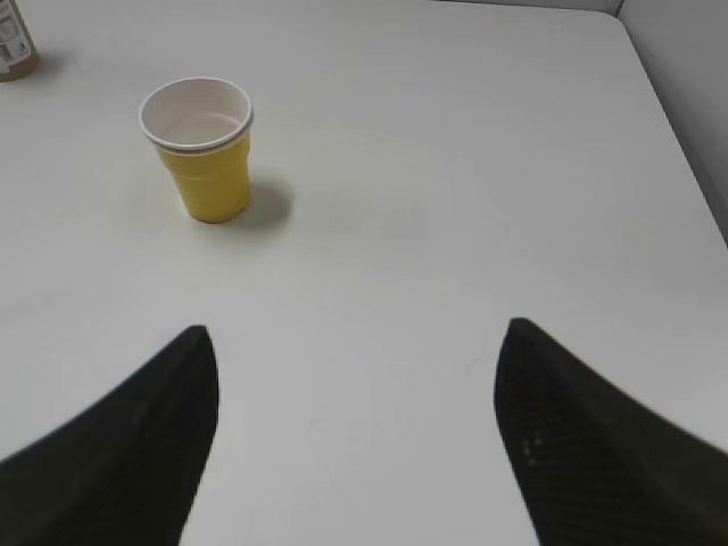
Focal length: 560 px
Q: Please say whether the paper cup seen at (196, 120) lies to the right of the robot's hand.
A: No
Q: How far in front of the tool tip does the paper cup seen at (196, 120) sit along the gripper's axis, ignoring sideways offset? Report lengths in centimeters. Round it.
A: Still 31 centimeters.
